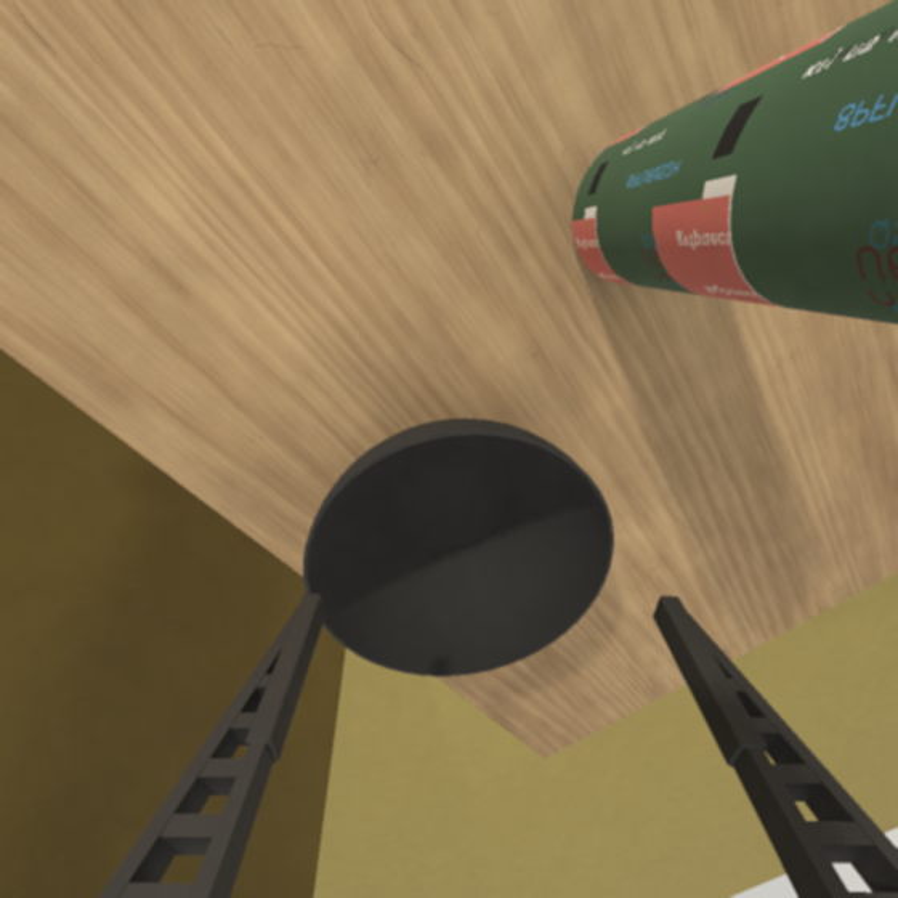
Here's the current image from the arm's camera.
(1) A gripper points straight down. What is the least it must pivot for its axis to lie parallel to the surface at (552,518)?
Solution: 35 degrees.
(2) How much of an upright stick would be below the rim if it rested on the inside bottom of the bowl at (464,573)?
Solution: 55mm.
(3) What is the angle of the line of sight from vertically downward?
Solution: 27 degrees.
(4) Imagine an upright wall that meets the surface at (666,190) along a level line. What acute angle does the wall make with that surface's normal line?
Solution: 90 degrees.
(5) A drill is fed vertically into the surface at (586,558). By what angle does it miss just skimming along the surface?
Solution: 13 degrees.
